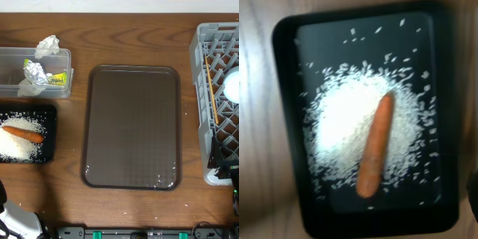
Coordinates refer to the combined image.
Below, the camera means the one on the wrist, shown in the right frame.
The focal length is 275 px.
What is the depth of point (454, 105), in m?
0.319
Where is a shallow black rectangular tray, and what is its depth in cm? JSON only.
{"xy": [287, 104], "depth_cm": 32.7}
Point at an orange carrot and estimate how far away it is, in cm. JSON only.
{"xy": [374, 146], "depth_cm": 32.8}
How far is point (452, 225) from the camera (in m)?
0.334
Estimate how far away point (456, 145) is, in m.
0.325
